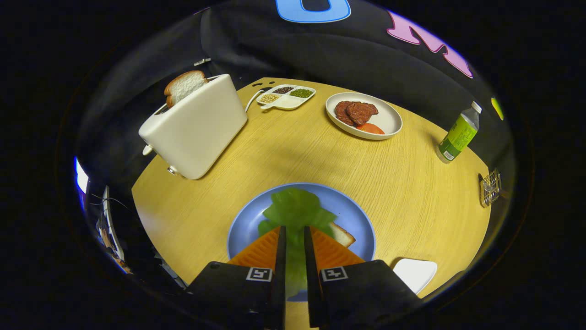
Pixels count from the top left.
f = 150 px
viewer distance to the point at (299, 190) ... 20.5 centimetres.
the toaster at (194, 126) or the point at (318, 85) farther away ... The point at (318, 85).
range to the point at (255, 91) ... 47.5 centimetres.
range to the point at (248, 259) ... 8.4 centimetres.
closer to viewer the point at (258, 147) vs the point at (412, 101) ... The point at (258, 147).
